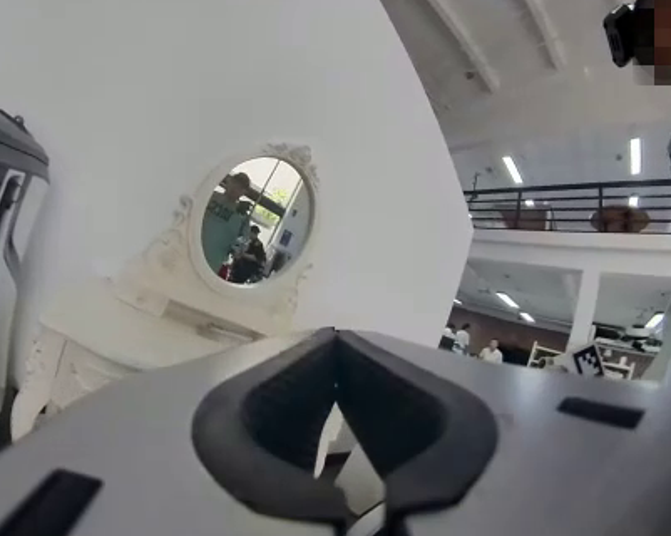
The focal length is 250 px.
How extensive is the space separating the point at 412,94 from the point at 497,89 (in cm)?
497.3

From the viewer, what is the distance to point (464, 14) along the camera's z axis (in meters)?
2.930

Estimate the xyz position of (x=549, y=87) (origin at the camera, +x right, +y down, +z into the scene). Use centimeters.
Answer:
(443.9, -334.2, 333.8)

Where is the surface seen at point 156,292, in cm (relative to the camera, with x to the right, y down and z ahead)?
(-59.5, 10.6, 75.7)

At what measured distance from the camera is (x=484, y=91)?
4.307 meters

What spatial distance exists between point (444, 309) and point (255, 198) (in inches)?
67.49

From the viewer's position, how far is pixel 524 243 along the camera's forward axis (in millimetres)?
3266

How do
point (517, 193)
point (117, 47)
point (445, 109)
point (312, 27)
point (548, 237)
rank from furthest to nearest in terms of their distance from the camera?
1. point (445, 109)
2. point (517, 193)
3. point (548, 237)
4. point (312, 27)
5. point (117, 47)

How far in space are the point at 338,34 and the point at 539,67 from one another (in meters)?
5.425

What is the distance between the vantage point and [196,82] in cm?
73.3

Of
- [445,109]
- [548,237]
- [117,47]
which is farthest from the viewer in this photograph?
[445,109]

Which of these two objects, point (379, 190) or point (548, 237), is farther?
point (548, 237)

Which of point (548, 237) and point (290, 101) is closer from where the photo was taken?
point (290, 101)

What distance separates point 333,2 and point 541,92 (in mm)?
5319

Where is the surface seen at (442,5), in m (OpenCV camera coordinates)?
(2.049, -4.601, 2.821)

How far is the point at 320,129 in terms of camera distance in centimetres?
107.3

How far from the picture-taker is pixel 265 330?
103.1 cm

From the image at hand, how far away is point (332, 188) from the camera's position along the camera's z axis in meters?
1.175

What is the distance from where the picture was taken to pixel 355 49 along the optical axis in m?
1.090

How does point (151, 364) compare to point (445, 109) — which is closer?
point (151, 364)

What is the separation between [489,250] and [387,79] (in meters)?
3.423

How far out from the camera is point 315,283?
122.8 cm

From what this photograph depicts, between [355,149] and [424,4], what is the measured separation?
4.823 m
